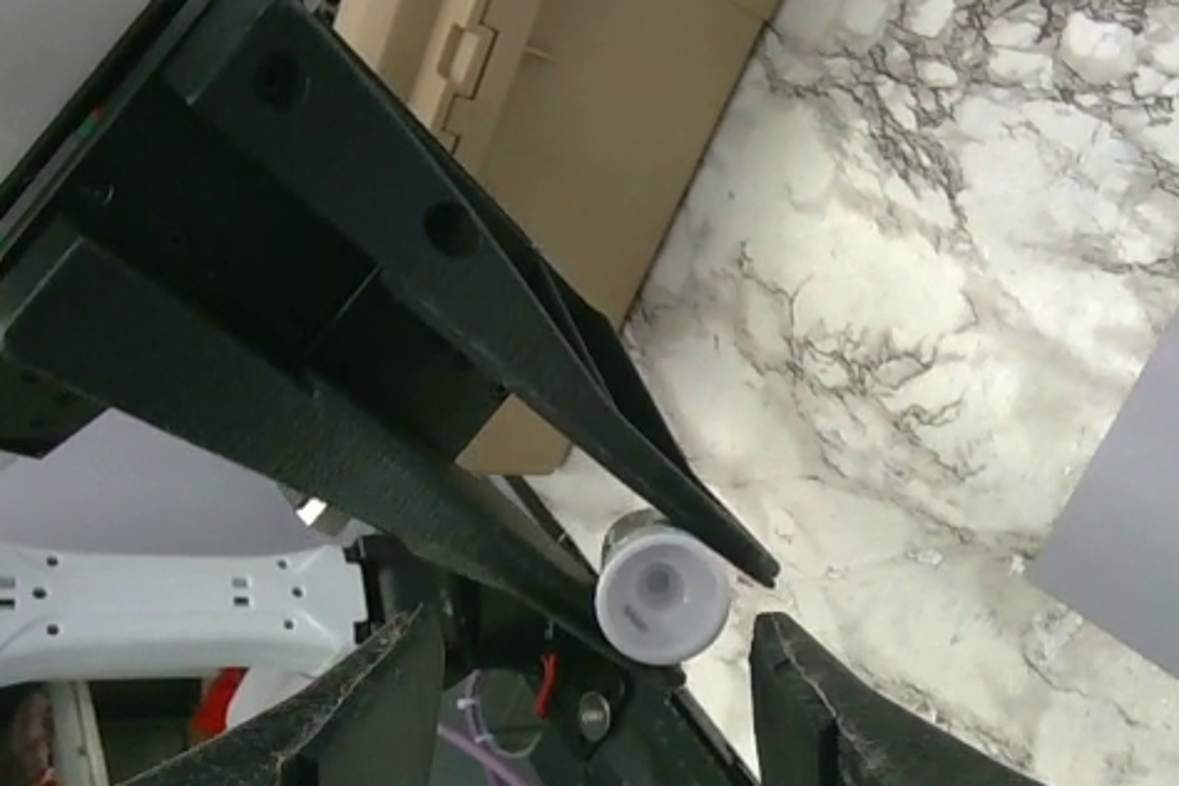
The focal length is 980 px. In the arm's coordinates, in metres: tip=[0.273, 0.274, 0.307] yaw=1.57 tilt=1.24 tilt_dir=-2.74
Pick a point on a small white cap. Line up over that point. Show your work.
Small white cap: at (660, 583)
Where the gripper would land: (601, 630)
Error right in the picture ~ 0.007 m
Error up in the picture ~ 0.007 m
Picture right, in the arm's axes = (cos(yaw), sin(yaw)) = (cos(1.57), sin(1.57)) = (0.001, 1.000)
Picture up, in the arm's axes = (-sin(yaw), cos(yaw)) = (-1.000, 0.001)
Move = error right * picture right + error up * picture up = 0.007 * (0.001, 1.000) + 0.007 * (-1.000, 0.001) = (-0.007, 0.007) m
Target = tip + move = (0.273, 0.274) + (-0.007, 0.007) = (0.266, 0.281) m
Distance to move = sqrt((-0.007)**2 + 0.007**2) = 0.010 m
Lined up to begin with (within 0.02 m)? 0.010 < 0.02, so yes
